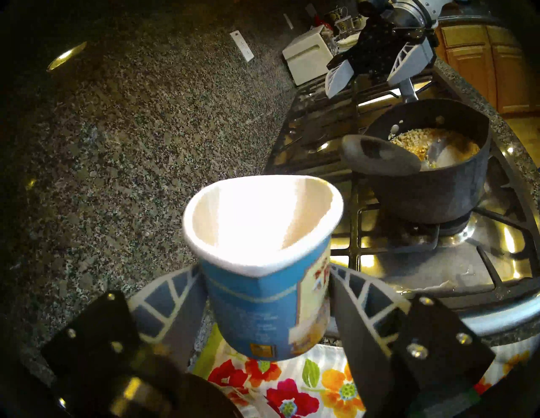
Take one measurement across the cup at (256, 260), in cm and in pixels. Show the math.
Real size: about 10.8 cm
Edges: (245, 355), (267, 175)
Size in pixels = sqrt((267 - 245)^2 + (355 - 175)^2) = 181 px
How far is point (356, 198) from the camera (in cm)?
32.7
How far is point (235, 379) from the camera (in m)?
0.25
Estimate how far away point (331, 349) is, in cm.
22.3
